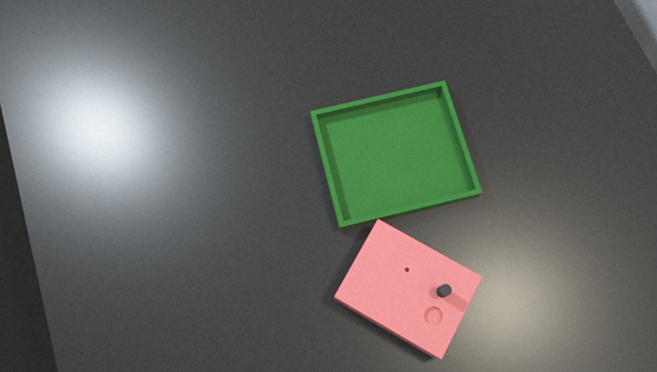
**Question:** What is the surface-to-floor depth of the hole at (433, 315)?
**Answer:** 0.004 meters

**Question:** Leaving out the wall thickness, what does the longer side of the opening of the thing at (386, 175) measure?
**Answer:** 0.150 meters

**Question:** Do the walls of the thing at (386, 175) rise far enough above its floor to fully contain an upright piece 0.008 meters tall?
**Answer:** Yes

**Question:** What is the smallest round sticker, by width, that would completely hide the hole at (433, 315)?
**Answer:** 0.019 meters

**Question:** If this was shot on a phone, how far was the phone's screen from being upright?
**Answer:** 74°

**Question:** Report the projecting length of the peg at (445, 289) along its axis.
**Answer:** 0.020 meters

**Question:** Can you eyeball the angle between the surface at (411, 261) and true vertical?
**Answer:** 90°

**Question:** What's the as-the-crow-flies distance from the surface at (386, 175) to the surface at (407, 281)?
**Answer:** 0.127 meters

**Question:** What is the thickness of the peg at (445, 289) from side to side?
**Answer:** 0.012 meters

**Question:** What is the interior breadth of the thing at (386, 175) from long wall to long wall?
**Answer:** 0.128 meters

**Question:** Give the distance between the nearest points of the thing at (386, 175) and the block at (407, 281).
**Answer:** 0.004 meters

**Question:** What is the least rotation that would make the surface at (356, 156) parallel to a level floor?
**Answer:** 0°

